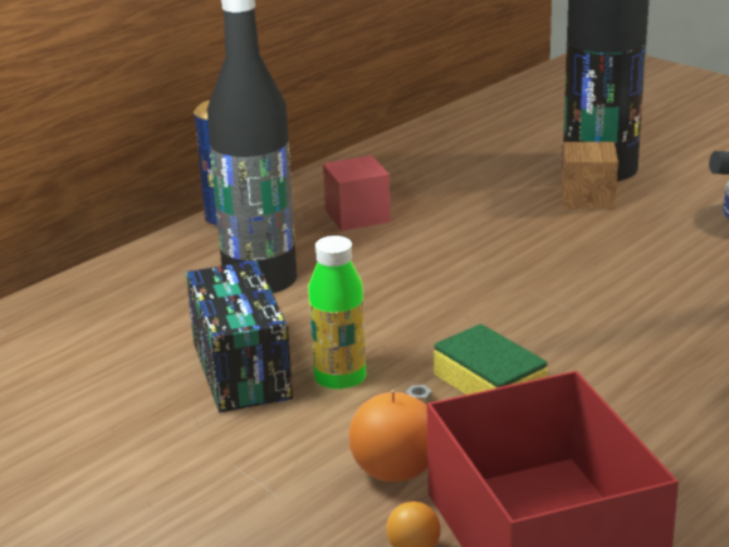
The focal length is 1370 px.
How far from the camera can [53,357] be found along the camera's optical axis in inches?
50.18

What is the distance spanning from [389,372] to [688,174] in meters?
0.540

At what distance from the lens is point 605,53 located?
1503 mm

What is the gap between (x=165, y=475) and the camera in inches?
43.58

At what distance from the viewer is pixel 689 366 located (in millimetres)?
1226

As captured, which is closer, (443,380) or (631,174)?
(443,380)

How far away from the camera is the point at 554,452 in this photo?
109.6 cm

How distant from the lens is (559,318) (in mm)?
1308

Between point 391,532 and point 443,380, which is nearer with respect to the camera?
point 391,532

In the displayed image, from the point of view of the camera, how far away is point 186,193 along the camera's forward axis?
162.9 cm

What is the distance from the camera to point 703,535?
1.021 metres

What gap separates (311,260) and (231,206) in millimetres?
137

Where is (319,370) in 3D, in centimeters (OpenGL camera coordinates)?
(-3.9, -8.5, -121.1)

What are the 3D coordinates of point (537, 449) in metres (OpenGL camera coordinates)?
(0.137, -0.139, -1.088)

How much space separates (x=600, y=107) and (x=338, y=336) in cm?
50.8

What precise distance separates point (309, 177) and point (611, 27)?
0.387m
